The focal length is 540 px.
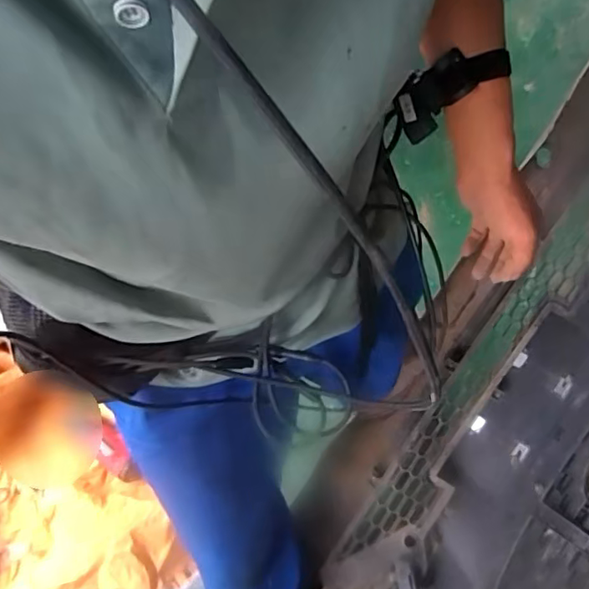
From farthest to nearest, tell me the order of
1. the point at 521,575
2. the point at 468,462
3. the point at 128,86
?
the point at 468,462 > the point at 521,575 > the point at 128,86

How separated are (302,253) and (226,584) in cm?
52.9

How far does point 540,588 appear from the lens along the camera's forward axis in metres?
0.98

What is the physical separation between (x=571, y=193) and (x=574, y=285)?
0.18 metres

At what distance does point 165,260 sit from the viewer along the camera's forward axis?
337 millimetres

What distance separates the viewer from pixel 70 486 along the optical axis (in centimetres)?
133.5

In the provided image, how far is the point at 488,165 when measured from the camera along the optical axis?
0.48 meters

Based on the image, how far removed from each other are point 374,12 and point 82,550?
1245 mm

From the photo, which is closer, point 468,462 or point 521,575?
point 521,575

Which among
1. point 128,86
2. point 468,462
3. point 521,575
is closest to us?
point 128,86

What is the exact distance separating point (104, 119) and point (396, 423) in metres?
1.00

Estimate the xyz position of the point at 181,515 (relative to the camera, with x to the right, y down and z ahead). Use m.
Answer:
(-0.125, 0.267, 0.669)

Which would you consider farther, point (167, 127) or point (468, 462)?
point (468, 462)

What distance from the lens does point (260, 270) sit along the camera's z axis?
0.38 meters

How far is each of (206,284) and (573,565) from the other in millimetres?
1006

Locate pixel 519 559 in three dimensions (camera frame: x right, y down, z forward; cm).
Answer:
(46.9, 55.6, 101.7)

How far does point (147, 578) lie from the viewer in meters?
1.17

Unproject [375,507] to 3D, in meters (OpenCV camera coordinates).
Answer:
(0.179, 0.459, 1.114)

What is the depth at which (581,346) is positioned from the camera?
3.445 feet

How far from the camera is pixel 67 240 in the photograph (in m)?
0.31

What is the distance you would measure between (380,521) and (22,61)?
107.7cm

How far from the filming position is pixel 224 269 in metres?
0.36

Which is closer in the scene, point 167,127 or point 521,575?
point 167,127
